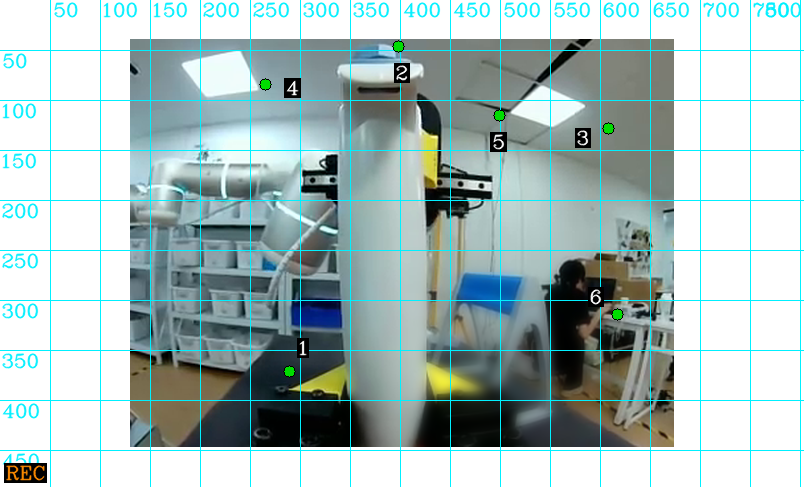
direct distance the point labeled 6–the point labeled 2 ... 2.45 m.
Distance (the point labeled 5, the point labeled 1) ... 2.93 m.
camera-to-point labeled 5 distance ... 2.62 m.
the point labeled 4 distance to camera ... 2.05 m.
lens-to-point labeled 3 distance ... 2.34 m.
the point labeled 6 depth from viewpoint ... 1.44 m.
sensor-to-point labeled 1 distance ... 0.61 m.
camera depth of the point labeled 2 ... 1.71 m.
